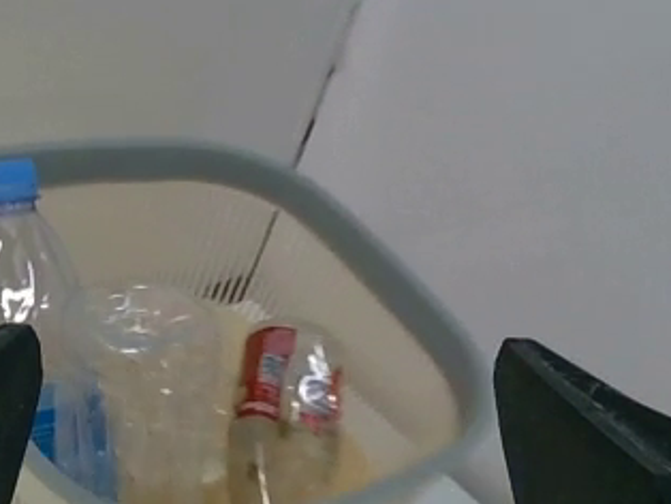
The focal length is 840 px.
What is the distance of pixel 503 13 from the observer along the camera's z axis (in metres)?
0.697

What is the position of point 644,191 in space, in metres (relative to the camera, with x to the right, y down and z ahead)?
(0.236, -0.047, 0.654)

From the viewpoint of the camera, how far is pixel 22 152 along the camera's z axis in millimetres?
423

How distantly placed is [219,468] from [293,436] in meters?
0.043

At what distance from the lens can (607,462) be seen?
3.83 inches

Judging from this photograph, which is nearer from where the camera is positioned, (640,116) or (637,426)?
(637,426)

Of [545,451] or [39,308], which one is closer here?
[545,451]

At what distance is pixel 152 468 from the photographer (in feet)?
1.350

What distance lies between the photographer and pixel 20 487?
28.7 centimetres

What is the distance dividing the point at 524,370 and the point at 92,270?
1.328ft

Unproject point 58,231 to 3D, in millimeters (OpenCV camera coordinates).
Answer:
(-156, -11, 465)

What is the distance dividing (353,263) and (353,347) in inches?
1.89

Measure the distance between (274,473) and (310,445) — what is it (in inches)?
1.06

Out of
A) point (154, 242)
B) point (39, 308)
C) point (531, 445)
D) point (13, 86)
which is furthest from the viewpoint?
point (13, 86)

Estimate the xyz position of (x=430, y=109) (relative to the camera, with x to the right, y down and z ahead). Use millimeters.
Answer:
(84, -127, 759)

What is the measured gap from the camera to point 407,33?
759 mm

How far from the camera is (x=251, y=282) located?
525 millimetres

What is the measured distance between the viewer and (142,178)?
48.3 cm

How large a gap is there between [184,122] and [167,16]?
0.110 metres

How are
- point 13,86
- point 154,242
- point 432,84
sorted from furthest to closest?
point 432,84, point 13,86, point 154,242

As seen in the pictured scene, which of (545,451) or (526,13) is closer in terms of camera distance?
(545,451)

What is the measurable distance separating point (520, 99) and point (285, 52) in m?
0.210

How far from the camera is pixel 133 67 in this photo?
624 mm
